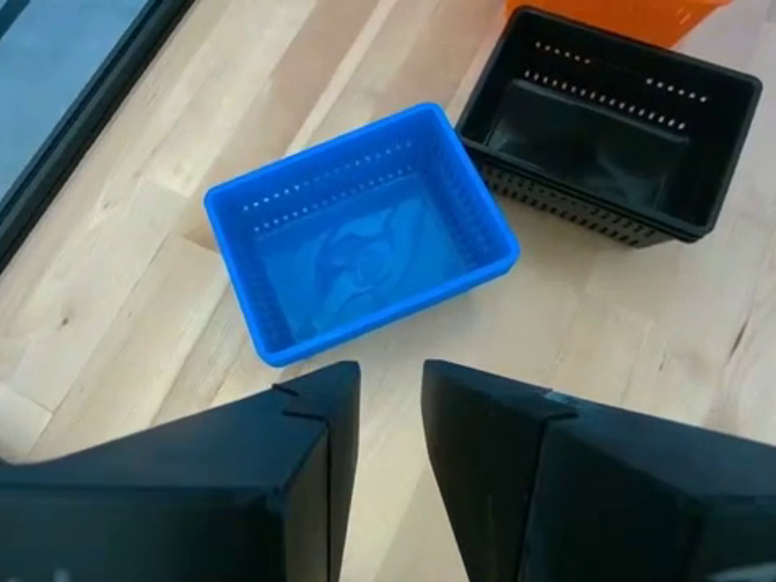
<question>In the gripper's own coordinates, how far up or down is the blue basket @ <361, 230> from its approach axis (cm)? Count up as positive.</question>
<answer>-3</answer>
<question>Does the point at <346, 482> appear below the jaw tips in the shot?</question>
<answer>yes</answer>
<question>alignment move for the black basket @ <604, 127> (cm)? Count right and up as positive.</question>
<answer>+18, +4</answer>
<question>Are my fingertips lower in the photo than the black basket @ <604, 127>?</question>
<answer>yes</answer>
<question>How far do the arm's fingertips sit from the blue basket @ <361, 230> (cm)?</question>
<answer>27</answer>
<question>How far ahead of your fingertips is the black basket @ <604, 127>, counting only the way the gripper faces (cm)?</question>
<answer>31</answer>
